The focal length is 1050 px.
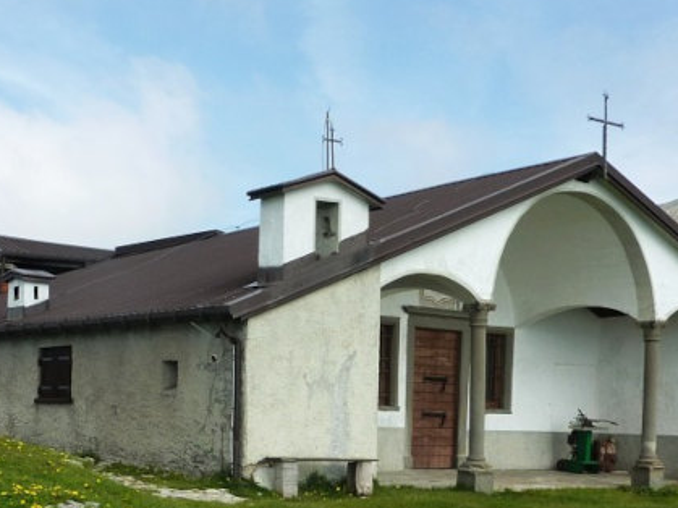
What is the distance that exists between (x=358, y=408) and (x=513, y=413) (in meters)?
7.18

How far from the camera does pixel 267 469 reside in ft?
52.1

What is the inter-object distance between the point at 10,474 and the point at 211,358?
486 cm

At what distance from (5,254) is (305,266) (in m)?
18.9

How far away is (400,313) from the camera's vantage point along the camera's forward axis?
69.8 feet

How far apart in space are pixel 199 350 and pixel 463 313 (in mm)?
7230

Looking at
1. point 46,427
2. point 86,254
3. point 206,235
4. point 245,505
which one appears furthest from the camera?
point 86,254

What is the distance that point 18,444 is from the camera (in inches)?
601

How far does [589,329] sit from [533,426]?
282 cm

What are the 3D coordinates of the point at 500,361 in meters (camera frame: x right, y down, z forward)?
(3.60, 2.39, 23.18)

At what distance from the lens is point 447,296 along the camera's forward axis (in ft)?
71.3

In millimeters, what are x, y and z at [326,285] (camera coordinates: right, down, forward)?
(-203, 504, 16639)

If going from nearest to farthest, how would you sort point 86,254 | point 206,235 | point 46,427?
1. point 46,427
2. point 206,235
3. point 86,254

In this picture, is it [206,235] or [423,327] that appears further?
[206,235]

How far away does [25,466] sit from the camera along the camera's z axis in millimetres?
12700

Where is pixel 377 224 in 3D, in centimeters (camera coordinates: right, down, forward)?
(76, -57, 2049)

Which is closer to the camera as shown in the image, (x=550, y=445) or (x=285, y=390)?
(x=285, y=390)

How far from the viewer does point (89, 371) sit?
65.0ft

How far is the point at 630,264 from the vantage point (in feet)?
70.2

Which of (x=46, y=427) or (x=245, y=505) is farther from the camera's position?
(x=46, y=427)

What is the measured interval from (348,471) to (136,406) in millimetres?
4068

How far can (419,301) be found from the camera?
21523 mm

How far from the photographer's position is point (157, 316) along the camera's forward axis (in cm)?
1746
